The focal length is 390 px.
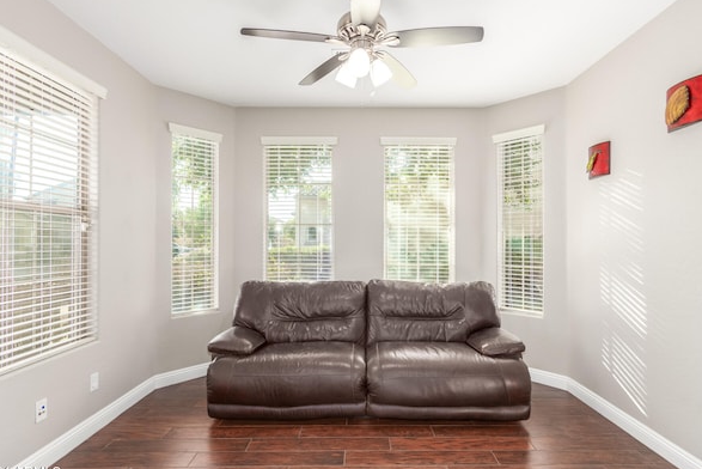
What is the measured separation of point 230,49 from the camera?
302 centimetres

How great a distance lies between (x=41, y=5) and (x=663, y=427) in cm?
469

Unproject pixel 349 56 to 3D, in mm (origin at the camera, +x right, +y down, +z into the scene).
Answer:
(-5, -1005, 2203)

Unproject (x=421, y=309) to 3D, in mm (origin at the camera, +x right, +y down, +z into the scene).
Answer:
(645, 681, 3492)

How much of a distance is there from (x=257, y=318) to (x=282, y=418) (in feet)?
2.99

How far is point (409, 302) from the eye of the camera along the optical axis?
3523 mm

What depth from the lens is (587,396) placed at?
10.5ft

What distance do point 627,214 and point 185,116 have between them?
13.1 ft

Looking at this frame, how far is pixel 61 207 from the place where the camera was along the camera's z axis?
103 inches

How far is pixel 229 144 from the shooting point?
169 inches

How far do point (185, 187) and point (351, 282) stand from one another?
76.0 inches

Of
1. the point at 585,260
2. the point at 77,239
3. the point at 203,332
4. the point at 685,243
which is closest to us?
the point at 685,243

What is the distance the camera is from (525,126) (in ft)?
12.8

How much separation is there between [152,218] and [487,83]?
337cm

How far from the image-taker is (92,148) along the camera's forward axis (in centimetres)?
293

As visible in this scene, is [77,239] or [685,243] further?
[77,239]

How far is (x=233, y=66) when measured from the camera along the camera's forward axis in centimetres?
331

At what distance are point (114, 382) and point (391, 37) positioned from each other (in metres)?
3.21

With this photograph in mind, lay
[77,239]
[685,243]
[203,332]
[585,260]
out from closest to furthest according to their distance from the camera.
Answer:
[685,243]
[77,239]
[585,260]
[203,332]

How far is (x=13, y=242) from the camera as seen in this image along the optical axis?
7.37 ft

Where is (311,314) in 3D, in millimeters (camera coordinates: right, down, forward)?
(-355, 723, 3508)

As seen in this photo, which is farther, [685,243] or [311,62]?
[311,62]

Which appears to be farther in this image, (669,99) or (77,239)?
(77,239)
